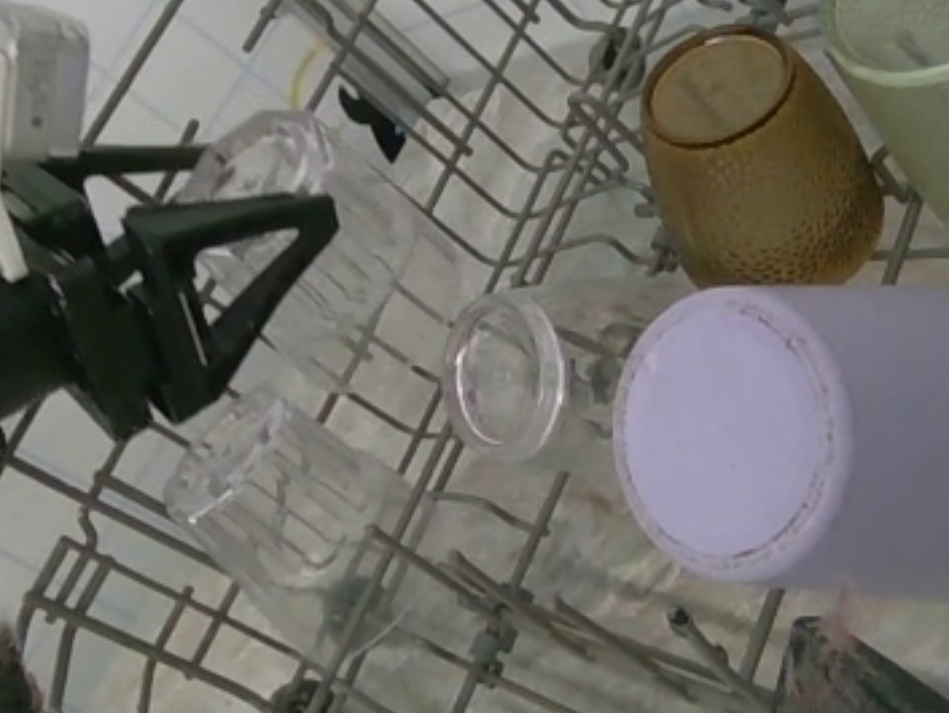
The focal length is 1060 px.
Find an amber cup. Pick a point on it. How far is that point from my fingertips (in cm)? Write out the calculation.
Where the fingertips would meet: pixel (401, 679), depth ≈ 9.5 cm
Amber cup: pixel (759, 170), depth ≈ 32.6 cm
Forward = object depth - fingertip depth = 32.6 - 9.5 = 23.1 cm
Right of the fingertips ≈ 11.6 cm
Down from the fingertips ≈ -7.3 cm
Total distance = sqrt(forward^2 + right^2 + down^2) = sqrt(23.1^2 + 11.6^2 + (-7.3)^2) = 26.9 cm
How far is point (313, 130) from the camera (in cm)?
38.6
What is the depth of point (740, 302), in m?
0.22
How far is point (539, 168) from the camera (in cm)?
63.6
